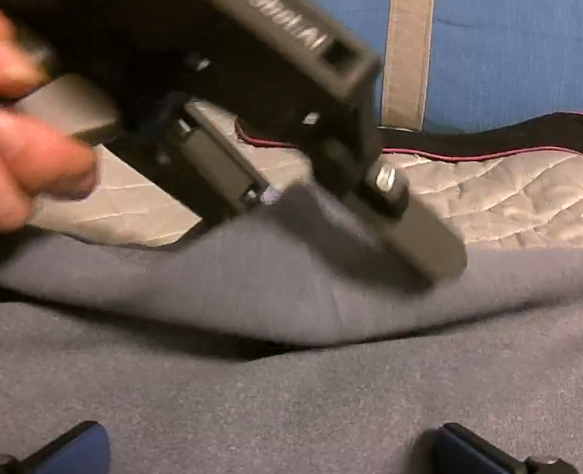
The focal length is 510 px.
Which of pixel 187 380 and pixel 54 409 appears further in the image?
pixel 187 380

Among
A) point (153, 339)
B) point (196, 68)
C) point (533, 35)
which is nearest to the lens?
point (196, 68)

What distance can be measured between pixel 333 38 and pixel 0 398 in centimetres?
13.7

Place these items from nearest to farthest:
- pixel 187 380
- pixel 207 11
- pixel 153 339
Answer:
pixel 207 11 < pixel 187 380 < pixel 153 339

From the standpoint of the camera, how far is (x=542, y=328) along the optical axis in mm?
167

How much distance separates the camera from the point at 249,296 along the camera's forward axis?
0.17 m

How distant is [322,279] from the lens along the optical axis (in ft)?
0.55

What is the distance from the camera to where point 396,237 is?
0.492 feet

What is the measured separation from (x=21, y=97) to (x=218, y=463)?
11.6 cm

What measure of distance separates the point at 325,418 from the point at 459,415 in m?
0.04

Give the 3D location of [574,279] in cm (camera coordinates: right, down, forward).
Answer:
(11.3, 1.4, 18.2)

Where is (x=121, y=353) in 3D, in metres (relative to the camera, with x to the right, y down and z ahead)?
(-0.059, 0.040, 0.167)

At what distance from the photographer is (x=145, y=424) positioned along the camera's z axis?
0.13m

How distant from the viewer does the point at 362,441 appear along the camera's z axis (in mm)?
128

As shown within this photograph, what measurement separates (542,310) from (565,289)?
14 millimetres

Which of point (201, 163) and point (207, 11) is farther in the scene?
point (201, 163)

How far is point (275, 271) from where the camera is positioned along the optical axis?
168 mm

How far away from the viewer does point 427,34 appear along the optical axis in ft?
1.55

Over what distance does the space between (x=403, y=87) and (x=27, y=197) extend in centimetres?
42.3

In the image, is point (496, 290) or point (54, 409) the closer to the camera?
point (54, 409)

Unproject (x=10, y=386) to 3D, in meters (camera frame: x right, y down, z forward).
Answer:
(-0.088, 0.044, 0.137)

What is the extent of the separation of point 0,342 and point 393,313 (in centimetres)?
13.6

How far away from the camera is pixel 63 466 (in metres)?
0.09
